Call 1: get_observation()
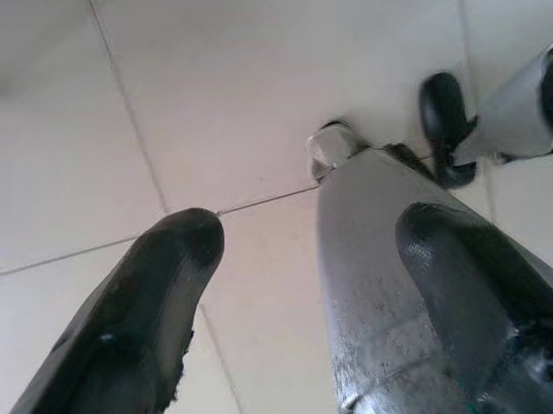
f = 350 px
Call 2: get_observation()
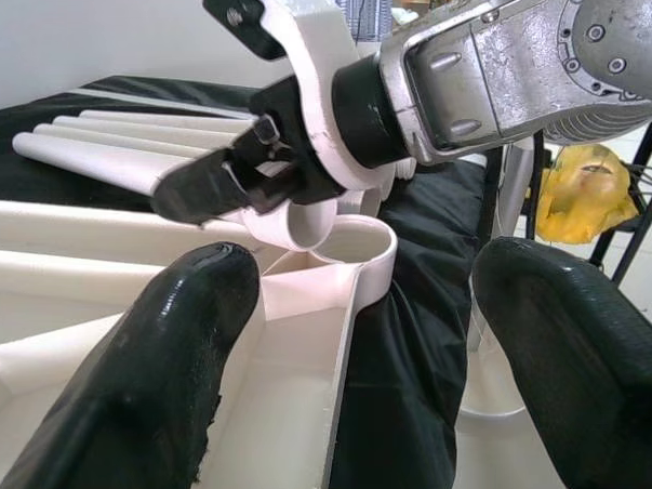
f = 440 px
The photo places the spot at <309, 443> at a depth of 166 mm.
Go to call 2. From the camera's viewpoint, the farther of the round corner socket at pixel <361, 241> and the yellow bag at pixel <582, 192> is the yellow bag.
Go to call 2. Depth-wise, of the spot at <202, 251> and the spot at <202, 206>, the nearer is the spot at <202, 251>.
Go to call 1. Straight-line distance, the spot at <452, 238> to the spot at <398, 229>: 27 mm.
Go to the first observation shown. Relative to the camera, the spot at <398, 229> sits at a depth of 103 mm.
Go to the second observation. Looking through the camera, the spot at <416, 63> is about 159 mm away.
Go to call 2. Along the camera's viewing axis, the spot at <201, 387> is 72 mm out.
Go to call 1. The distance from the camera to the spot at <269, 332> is 704 mm.
